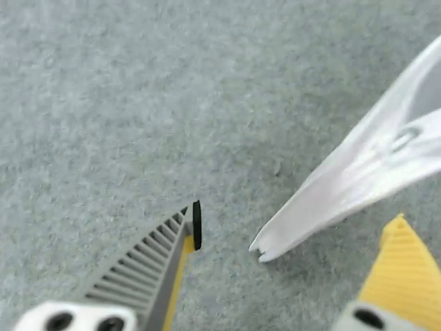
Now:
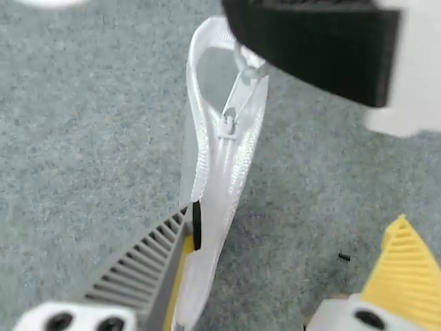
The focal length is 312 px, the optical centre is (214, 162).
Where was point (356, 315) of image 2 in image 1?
on the gripper
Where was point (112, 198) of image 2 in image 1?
[196, 174]
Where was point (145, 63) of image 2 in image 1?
[273, 15]
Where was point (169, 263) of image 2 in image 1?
on the gripper
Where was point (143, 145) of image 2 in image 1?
[244, 121]
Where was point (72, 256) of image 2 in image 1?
[140, 226]
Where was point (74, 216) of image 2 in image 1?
[152, 182]
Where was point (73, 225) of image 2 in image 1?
[149, 193]
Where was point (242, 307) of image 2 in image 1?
out of view
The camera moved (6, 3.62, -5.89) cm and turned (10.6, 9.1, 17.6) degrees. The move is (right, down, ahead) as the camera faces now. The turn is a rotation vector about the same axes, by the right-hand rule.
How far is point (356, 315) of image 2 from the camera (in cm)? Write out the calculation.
Match in image 1: it moves with the camera, so can't triangulate
Depth: about 6.7 cm
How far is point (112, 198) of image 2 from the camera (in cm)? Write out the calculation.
Match in image 1: (196, 174)
Lens distortion: small
With the camera's turn undone = (196, 174) rotated by (-10.6, -9.1, -17.6) degrees = (159, 246)
Shift in y = 246 - 198 = 48 px
Pixels from centre = 246 - 162 = 84 px
Depth = (focal length * move down - pixels from centre * move ahead) / shift = (312 * 3.62 - 84 * (-5.89)) / 48 = (1129.44 - (-494.76)) / 48 = 1624.2 / 48 = 33.8 cm
